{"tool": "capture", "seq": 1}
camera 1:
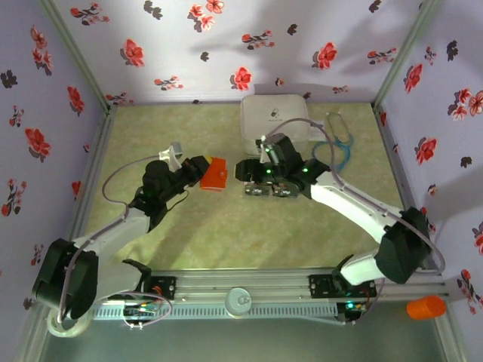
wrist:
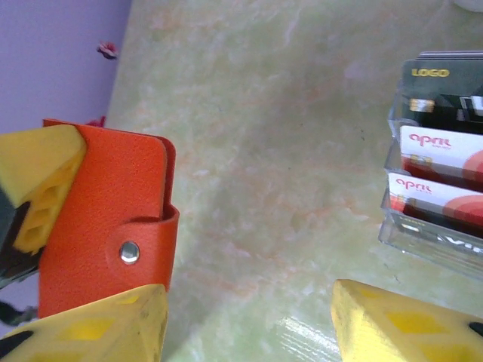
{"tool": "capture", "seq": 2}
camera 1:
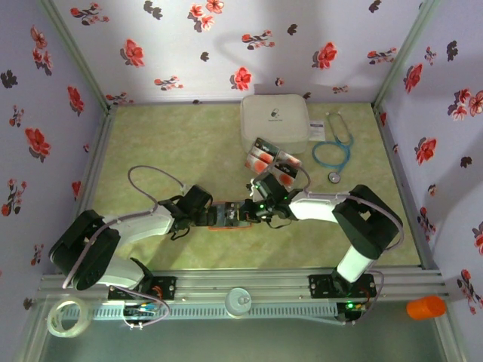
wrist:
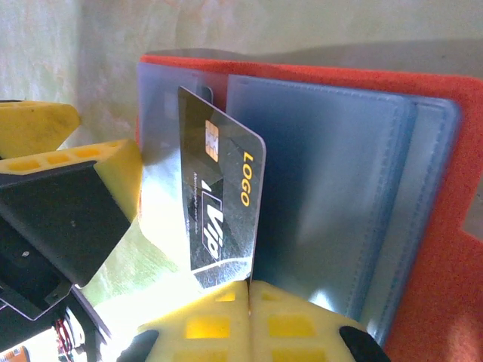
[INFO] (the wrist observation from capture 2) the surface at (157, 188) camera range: 0.156 m.
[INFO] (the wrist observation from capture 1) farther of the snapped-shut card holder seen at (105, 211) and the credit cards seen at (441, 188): The credit cards.
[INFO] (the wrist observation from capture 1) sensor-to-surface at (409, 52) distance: 0.252 m.
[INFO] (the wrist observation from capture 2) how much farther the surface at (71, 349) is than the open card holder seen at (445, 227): 0.231 m.
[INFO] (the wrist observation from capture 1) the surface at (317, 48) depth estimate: 0.308 m.
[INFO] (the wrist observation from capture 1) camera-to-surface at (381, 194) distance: 0.252 m.
